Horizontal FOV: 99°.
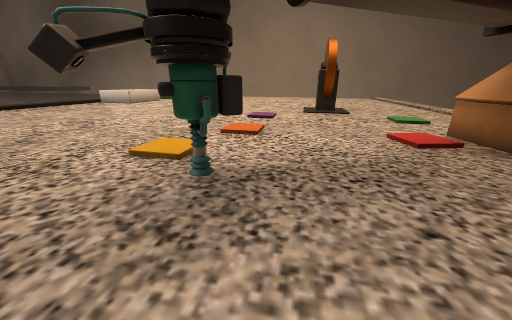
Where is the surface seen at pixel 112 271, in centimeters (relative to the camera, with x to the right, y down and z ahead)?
(-6.7, 5.2, 10.2)

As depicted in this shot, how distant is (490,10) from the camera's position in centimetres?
24.2

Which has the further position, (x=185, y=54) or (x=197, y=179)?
(x=197, y=179)

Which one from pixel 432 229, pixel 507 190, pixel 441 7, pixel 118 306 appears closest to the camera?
pixel 118 306

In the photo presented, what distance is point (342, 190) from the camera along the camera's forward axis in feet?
0.600

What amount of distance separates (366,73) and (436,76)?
0.728 metres

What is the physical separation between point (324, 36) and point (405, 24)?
829mm

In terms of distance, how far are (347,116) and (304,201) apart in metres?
0.527

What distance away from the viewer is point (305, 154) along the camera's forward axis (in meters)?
0.277

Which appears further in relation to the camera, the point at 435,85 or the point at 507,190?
the point at 435,85

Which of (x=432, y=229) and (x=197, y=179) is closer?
(x=432, y=229)

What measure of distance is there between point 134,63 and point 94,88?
0.850 meters

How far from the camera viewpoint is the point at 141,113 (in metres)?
0.649

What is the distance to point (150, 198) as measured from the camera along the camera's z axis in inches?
6.61

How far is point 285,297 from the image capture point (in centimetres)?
9.0

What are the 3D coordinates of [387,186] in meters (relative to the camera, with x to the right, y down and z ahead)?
(0.115, 0.023, 0.191)

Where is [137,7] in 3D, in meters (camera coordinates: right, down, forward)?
(-1.547, -1.991, 2.852)

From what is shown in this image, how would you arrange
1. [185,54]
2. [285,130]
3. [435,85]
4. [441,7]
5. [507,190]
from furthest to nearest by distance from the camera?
[435,85] → [285,130] → [441,7] → [507,190] → [185,54]

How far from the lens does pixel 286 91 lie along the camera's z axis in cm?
280.1

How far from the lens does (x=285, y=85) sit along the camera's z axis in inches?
109.48

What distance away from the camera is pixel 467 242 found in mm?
123

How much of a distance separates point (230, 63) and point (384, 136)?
2794mm

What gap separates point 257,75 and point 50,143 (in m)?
2.730
